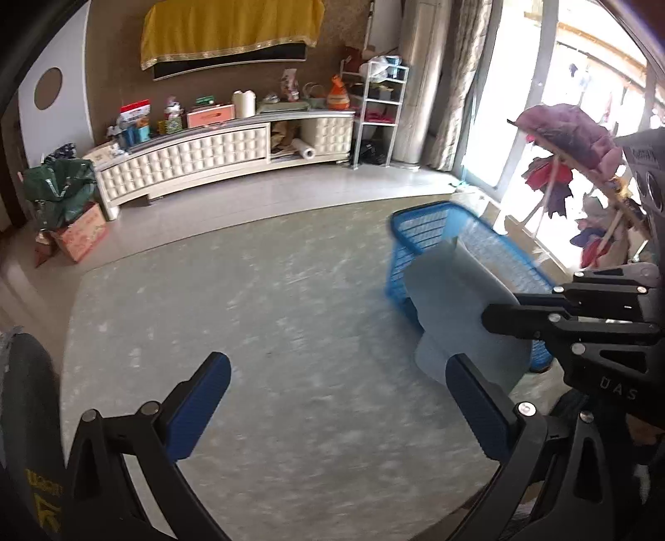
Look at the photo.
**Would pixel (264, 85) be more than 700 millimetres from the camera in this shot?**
yes

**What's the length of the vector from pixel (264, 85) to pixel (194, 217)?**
996 millimetres

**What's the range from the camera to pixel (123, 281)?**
347 millimetres

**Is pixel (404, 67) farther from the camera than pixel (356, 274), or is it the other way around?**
pixel (404, 67)

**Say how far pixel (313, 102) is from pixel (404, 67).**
685 millimetres

